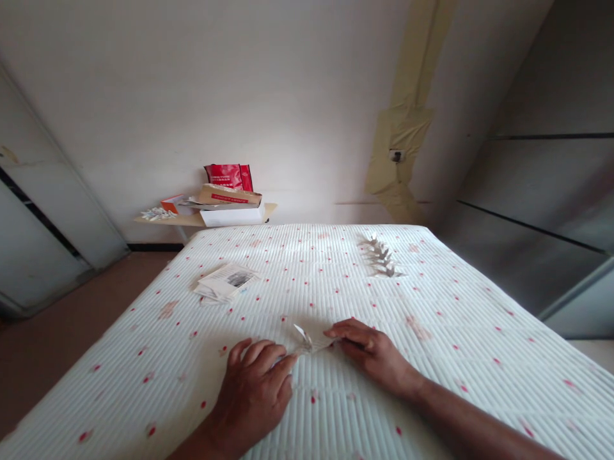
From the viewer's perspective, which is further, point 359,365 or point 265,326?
point 265,326

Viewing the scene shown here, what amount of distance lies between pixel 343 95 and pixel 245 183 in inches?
32.59

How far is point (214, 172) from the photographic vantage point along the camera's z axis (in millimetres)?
1058

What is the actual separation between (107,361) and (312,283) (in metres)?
0.410

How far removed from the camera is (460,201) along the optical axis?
1043 mm

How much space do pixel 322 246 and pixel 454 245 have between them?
1188 mm

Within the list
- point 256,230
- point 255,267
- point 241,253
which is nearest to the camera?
point 255,267

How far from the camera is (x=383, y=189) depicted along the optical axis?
132.2cm

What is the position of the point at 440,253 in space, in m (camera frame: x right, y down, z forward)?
(0.373, 0.087, 0.622)

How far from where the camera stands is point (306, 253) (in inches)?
24.12

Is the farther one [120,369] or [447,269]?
[447,269]

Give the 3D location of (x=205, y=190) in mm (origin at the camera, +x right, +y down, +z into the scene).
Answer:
(-479, -247, 891)

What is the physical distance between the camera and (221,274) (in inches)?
19.39

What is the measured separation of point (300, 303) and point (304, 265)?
0.489 ft

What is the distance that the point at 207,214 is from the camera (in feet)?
2.986

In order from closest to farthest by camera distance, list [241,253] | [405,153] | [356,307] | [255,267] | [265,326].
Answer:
1. [265,326]
2. [356,307]
3. [255,267]
4. [241,253]
5. [405,153]

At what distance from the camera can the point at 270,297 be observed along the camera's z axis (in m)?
0.448

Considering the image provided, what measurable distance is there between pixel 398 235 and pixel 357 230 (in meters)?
0.130

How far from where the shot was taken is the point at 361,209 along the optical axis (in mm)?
1470

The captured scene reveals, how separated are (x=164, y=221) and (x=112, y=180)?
752mm

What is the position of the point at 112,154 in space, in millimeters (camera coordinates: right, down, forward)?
(-1333, -687, 1226)

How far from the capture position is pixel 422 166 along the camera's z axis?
4.065 feet

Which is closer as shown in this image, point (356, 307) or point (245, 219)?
point (356, 307)
